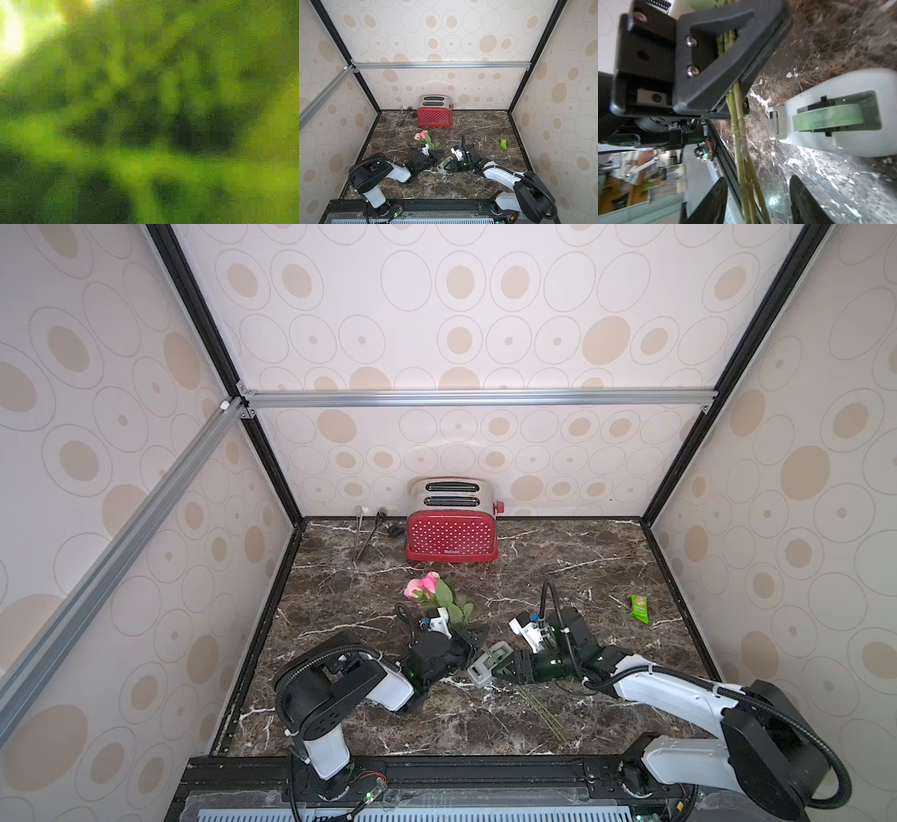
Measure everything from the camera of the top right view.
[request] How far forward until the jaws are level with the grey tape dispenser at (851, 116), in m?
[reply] 0.006 m.
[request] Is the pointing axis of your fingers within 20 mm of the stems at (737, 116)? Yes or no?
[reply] No.
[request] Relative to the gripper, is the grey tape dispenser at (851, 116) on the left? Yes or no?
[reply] No.
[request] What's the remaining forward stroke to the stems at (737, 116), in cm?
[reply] 0.8 cm.
